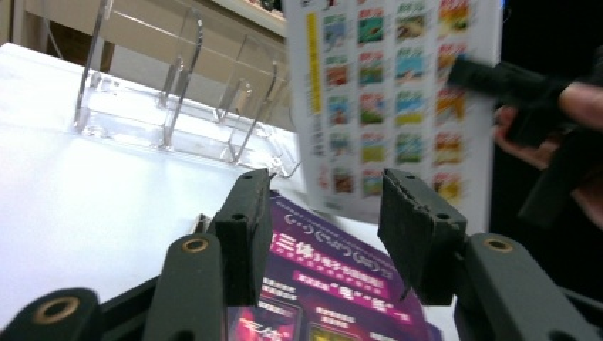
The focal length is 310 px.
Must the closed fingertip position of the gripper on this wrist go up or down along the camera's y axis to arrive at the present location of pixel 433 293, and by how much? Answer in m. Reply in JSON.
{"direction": "down", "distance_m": 0.023}

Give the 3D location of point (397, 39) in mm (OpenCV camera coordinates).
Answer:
(89, -122, 283)

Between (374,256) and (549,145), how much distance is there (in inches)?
7.32

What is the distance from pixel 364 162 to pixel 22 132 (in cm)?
30.7

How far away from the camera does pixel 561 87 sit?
8.34 inches

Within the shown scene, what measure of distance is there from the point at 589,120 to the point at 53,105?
1.469 feet

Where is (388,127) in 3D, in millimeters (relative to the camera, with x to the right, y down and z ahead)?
(88, -44, 308)

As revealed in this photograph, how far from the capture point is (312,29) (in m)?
0.306

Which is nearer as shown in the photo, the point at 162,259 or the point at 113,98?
the point at 162,259

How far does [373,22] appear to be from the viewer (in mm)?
286

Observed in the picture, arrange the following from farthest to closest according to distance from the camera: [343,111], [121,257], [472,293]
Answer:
1. [343,111]
2. [121,257]
3. [472,293]

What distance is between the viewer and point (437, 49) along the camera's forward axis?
27.3cm

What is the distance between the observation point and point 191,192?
0.962ft

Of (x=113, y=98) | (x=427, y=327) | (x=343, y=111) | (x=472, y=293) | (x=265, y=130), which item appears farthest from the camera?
(x=265, y=130)

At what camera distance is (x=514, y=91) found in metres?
0.234

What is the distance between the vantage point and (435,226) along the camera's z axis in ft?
0.232

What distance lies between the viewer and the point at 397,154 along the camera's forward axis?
0.313 m

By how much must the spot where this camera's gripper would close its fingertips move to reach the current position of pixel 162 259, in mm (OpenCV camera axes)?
(-108, 56, 106)

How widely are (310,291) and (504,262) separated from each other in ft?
0.638

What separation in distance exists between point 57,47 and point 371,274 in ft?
6.220

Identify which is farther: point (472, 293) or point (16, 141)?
point (16, 141)

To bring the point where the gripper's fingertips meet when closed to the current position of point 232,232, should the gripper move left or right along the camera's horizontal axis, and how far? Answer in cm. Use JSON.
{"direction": "left", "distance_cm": 2.5}

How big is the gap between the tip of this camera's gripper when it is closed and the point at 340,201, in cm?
24.4

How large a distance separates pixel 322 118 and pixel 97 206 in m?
0.218

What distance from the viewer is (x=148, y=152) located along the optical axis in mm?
311

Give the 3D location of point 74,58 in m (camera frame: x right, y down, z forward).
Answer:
(-1.172, -0.582, 1.583)

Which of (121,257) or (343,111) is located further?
(343,111)
